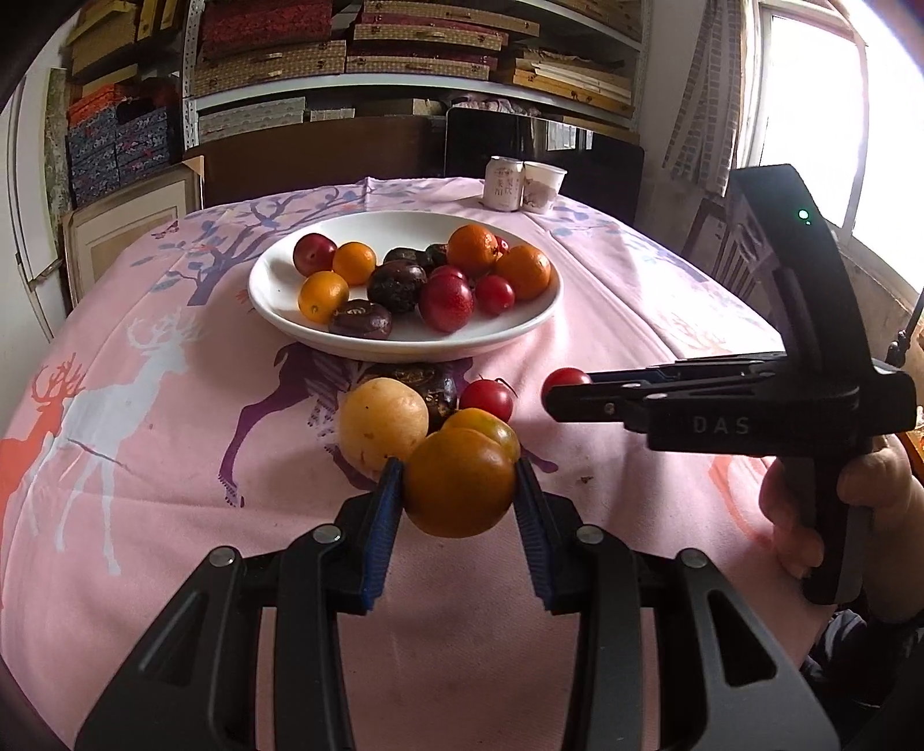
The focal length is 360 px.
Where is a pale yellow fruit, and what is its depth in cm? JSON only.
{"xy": [383, 418], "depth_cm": 14.9}
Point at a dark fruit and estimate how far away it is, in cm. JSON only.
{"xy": [361, 319], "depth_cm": 21.3}
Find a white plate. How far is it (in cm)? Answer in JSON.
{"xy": [274, 285], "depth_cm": 26.1}
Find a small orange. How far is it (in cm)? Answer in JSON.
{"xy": [325, 290], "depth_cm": 22.4}
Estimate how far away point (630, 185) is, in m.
1.32
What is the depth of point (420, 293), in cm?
23.5
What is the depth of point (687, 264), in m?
0.44
